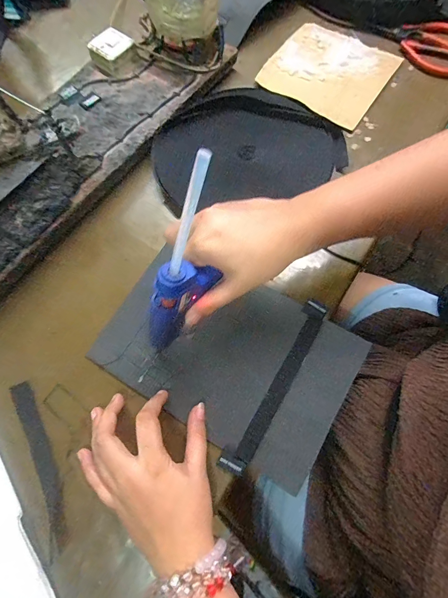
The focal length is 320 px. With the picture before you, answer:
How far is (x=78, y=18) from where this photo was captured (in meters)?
0.517

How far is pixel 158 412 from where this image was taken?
28.3cm

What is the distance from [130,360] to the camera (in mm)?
325

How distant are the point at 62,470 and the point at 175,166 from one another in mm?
345

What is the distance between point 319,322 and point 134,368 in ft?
0.646

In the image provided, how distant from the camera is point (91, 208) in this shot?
36.7cm

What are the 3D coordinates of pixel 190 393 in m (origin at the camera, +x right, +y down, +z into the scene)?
(-0.034, 0.094, 0.315)

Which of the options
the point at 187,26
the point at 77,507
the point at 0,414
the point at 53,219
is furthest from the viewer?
the point at 187,26

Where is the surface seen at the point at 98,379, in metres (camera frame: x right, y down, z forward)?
(-0.132, 0.085, 0.332)

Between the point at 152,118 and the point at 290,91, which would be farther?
the point at 290,91

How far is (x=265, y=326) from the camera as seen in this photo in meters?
0.340

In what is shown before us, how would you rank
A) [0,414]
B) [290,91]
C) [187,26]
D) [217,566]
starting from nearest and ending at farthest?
[217,566] < [0,414] < [187,26] < [290,91]

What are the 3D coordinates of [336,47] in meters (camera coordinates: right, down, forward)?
(0.167, -0.375, 0.474)

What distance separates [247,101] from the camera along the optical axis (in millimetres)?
416

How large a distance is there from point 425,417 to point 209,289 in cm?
19.7

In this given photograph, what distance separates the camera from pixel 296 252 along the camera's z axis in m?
0.247

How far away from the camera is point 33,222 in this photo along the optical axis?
0.342 m

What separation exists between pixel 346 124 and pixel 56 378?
475 mm

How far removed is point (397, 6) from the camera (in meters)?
0.487

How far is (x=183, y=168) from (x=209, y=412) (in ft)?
0.922

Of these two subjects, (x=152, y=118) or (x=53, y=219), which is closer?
(x=53, y=219)

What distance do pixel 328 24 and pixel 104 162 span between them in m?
0.429
